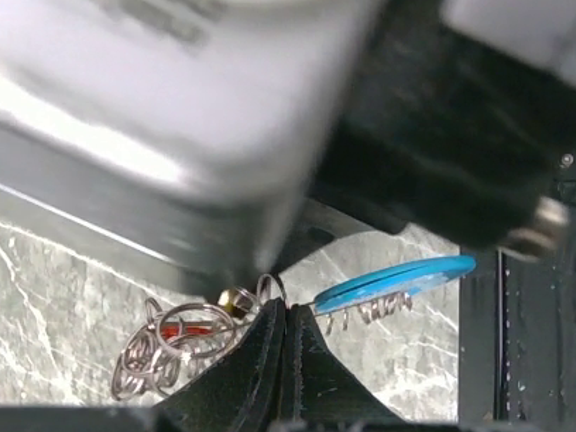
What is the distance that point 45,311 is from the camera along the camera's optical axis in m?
0.479

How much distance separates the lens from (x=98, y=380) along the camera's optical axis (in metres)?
0.462

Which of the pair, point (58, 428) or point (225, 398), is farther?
point (225, 398)

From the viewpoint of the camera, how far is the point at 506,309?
17.12 inches

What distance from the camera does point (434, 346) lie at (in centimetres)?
43.6

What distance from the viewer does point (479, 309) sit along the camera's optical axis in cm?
44.0

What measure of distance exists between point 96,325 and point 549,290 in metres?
0.376

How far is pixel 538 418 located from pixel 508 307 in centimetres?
8.9

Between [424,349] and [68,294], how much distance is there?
0.998 feet

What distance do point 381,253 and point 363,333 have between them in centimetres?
6.8

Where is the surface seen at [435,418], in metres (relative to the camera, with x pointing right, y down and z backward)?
(0.118, 0.161, -0.426)

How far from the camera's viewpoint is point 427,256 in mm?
450

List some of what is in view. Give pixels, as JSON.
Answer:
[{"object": "curved light-blue strip key", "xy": [393, 284]}]

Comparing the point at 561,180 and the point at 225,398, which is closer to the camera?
the point at 225,398

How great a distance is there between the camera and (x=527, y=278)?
435 mm

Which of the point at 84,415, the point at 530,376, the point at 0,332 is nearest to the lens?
the point at 84,415

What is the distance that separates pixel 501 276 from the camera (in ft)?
1.446

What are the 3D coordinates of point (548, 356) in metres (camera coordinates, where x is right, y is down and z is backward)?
(0.206, 0.111, -0.421)
